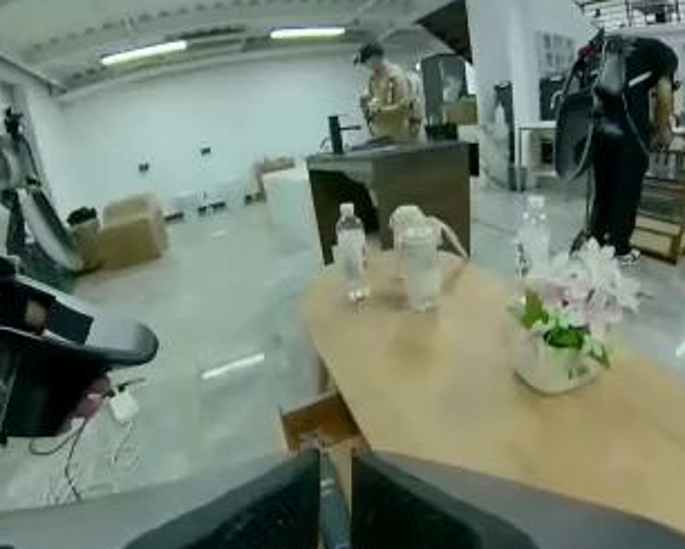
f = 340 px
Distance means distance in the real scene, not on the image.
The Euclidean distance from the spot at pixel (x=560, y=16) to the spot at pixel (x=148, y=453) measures 6.78 m.
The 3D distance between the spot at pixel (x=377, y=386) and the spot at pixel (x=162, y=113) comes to 5.94 m.
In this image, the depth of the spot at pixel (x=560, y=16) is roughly 3.94 m.
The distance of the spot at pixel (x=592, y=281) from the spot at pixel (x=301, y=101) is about 5.93 m.
